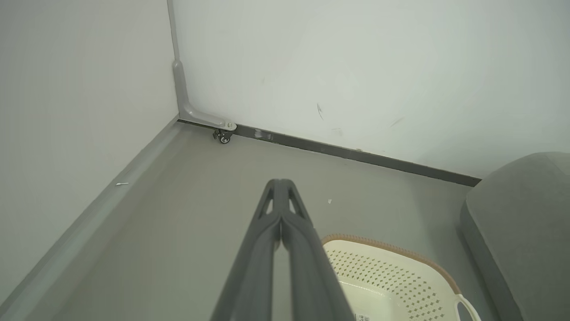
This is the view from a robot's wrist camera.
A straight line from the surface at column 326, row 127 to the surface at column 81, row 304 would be 76.7cm long.
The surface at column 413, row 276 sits 43.7cm from the camera.
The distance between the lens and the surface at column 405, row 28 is 55.1cm.
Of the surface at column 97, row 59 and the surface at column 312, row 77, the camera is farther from the surface at column 312, row 77.
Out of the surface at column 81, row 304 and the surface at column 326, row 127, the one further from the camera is the surface at column 326, row 127.
